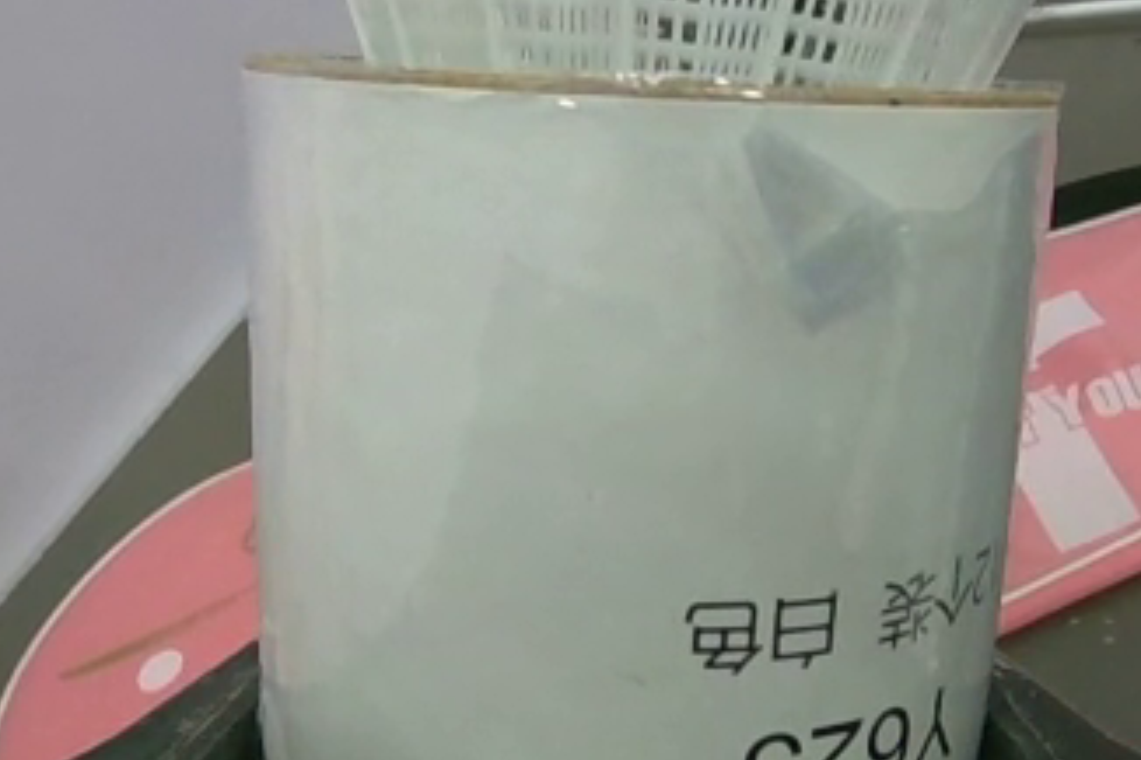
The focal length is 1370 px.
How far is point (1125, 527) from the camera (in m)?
0.428
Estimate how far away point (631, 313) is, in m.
0.076
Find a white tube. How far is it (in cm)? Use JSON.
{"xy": [638, 380], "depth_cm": 7.7}
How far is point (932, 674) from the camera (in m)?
0.094
